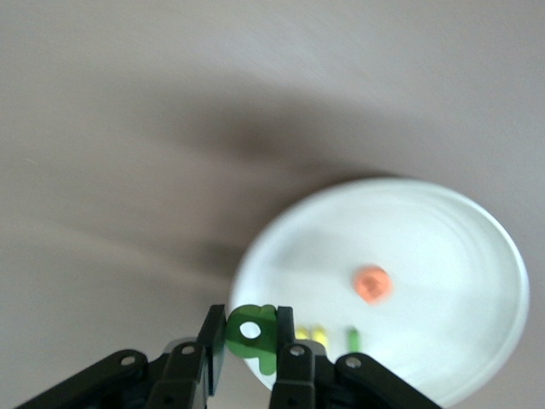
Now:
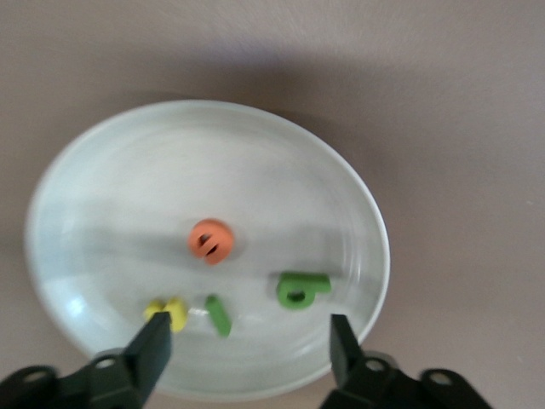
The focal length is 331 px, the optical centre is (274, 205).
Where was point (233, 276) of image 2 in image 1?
[378, 316]
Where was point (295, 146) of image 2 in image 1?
[469, 222]
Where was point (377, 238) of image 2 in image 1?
[517, 301]
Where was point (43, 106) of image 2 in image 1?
[272, 164]
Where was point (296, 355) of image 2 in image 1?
hidden
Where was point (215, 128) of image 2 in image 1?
[410, 200]
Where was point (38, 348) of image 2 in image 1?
hidden
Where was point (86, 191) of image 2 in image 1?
[291, 234]
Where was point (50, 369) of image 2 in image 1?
on the gripper
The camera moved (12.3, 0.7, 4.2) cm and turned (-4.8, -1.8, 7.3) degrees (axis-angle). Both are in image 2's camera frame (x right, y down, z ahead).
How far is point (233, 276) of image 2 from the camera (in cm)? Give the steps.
Same point in image 1: (378, 316)
Lens distortion: small
Corrected for the turn = (378, 316) rotated by (4.8, 1.8, -7.3) degrees = (398, 273)
Disparity in x = 398 - 233 = 165 px
Pixels from centre = 398 - 274 = 124 px
Depth = (focal length · move right - pixels from centre · move ahead) / disparity = (331 · 12.3 - 124 · 4.2) / 165 = (4071.3 - 520.8) / 165 = 3550.5 / 165 = 21.5 cm
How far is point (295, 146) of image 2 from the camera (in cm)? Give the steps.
Same point in image 1: (469, 222)
Lens distortion: small
Corrected for the turn = (469, 222) rotated by (4.8, 1.8, -7.3) degrees = (483, 168)
Disparity in x = 483 - 295 = 188 px
Pixels from centre = 483 - 274 = 209 px
Depth = (focal length · move right - pixels from centre · move ahead) / disparity = (331 · 12.3 - 209 · 4.2) / 188 = (4071.3 - 877.8) / 188 = 3193.5 / 188 = 17.0 cm
